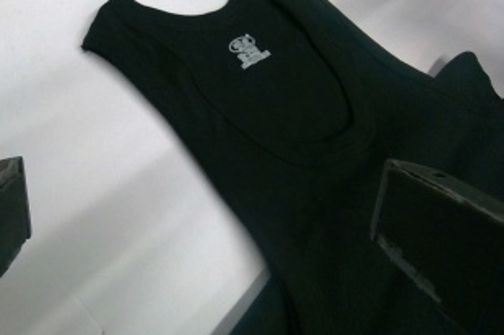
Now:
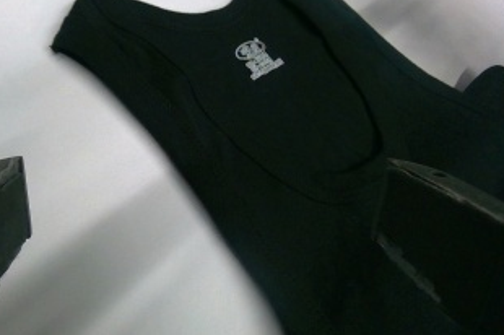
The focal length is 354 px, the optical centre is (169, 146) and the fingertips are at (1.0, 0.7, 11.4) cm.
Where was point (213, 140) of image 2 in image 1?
[209, 117]
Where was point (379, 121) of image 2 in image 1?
[352, 101]
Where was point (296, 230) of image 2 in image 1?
[276, 186]
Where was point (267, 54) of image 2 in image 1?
[256, 47]
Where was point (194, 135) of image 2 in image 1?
[194, 113]
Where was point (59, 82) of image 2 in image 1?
[87, 75]
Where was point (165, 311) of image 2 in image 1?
[167, 249]
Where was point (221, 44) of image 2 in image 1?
[217, 40]
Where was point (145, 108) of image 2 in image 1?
[156, 93]
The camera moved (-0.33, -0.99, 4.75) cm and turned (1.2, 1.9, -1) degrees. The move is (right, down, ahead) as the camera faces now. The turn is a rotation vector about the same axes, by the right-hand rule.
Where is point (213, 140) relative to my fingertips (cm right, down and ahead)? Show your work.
In image 1: (209, 117)
Lens distortion: small
Corrected for the turn = (209, 117) rotated by (-1.2, -1.9, 1) degrees = (198, 125)
Parallax in x = 198 - 213 = -15 px
Pixels from centre = 198 - 169 = 29 px
Depth = (focal length * move right - pixels from centre * move ahead) / parallax = (354 * (-0.33) - 29 * 4.75) / (-15) = (-116.82 - 137.75) / (-15) = -254.57 / (-15) = 17.0 cm
Right of the camera = (x - centre x) * depth / focal length = (213 - 169) * 17.0 / 354 = 2.1 cm
Down from the camera = (y - centre y) * depth / focal length = (140 - 146) * 17.0 / 354 = -0.3 cm
Offset = (right, down, depth) - fingertips = (2.1, -0.3, 17.0) - (1.0, 0.7, 11.4) = (1.1, -1.0, 5.6) cm
Between the fingers? no
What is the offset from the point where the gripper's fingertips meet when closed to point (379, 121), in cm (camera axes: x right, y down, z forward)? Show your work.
In image 1: (352, 101)
Lens distortion: small
Corrected for the turn = (352, 101) rotated by (-1.2, -1.9, 1) degrees = (338, 112)
Parallax in x = 338 - 379 = -41 px
Pixels from centre = 338 - 169 = 169 px
Depth = (focal length * move right - pixels from centre * move ahead) / parallax = (354 * (-0.33) - 169 * 4.75) / (-41) = (-116.82 - 802.75) / (-41) = -919.57 / (-41) = 22.4 cm
Right of the camera = (x - centre x) * depth / focal length = (379 - 169) * 22.4 / 354 = 13.3 cm
Down from the camera = (y - centre y) * depth / focal length = (121 - 146) * 22.4 / 354 = -1.6 cm
Offset = (right, down, depth) - fingertips = (13.3, -1.6, 22.4) - (1.0, 0.7, 11.4) = (12.3, -2.3, 11.0) cm
Between the fingers? no
